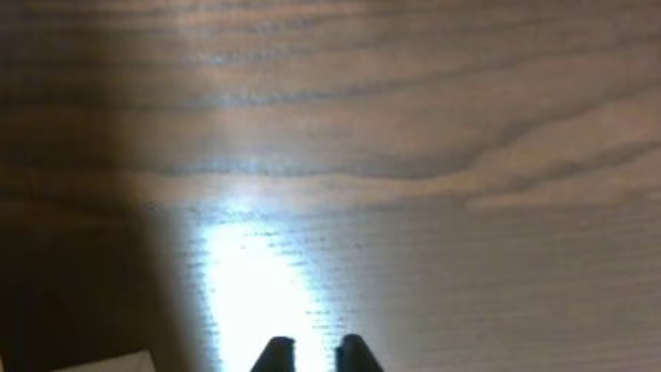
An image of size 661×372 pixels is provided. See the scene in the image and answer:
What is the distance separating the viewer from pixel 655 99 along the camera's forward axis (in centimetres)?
20.0

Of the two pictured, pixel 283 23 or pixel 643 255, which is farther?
pixel 643 255

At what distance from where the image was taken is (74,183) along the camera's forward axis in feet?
0.659

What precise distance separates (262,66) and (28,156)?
0.102 metres

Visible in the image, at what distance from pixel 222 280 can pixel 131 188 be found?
5.5 cm

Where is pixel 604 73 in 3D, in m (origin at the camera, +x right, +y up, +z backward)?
(0.107, 0.044, -0.197)

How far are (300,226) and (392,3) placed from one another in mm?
95

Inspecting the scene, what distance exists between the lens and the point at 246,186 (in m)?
0.204

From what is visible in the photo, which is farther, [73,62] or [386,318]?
[386,318]

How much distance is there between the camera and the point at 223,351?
224 mm

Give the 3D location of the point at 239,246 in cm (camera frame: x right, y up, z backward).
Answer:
(-3.9, -2.6, -21.1)

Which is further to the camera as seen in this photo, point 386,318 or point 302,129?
point 386,318

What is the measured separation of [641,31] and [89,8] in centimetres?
20.9

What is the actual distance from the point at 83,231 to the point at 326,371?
0.407 feet

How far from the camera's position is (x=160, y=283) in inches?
8.44

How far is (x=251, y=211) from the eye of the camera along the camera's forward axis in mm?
207

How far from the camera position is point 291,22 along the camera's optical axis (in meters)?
0.188

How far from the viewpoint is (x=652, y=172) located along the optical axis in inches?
8.21

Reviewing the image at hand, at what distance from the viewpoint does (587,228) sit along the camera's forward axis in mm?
214

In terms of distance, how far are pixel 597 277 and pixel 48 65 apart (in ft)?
0.800

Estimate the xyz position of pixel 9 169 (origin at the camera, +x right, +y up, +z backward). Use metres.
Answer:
(-0.131, 0.007, -0.198)
